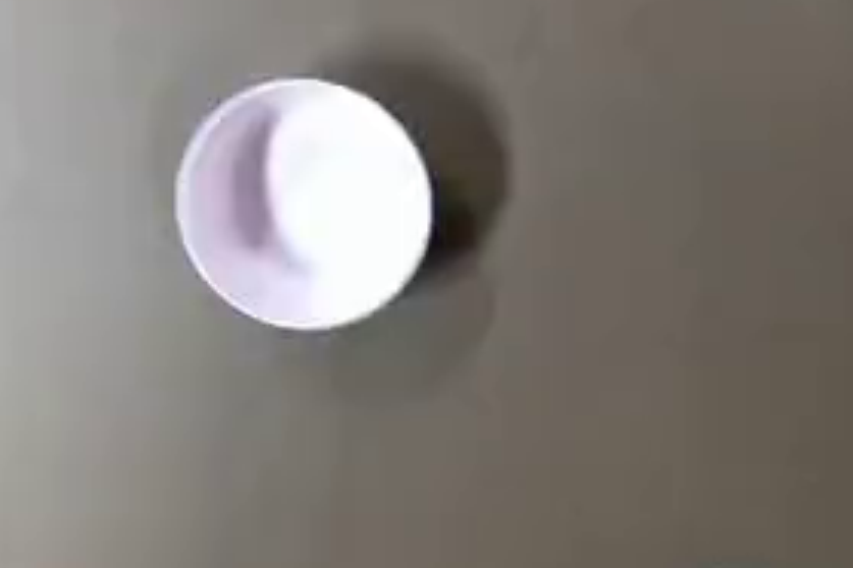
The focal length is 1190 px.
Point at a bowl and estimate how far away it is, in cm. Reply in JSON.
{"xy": [301, 206], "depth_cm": 60.4}
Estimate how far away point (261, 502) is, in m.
0.629
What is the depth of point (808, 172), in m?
0.584
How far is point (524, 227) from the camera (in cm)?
59.9
